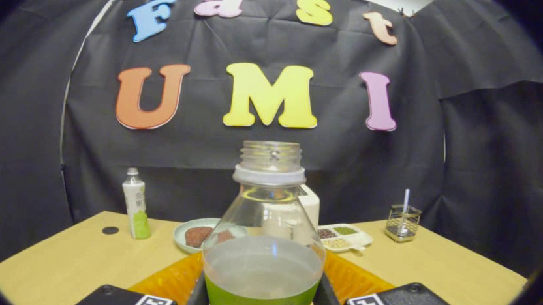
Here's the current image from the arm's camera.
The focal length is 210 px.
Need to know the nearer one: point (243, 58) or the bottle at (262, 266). The bottle at (262, 266) is closer.
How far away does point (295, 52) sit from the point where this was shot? Looks like 30.7 inches.
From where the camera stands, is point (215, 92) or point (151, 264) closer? Point (151, 264) is closer.
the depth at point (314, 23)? Depth: 31.6 inches.
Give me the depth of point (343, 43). 31.9 inches or so.
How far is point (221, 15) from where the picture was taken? The camera is 29.3 inches from point (221, 15).
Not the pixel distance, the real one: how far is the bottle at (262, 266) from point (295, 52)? Around 35.0 inches, point to point.
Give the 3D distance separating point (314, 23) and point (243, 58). Roughly 17.0 inches.
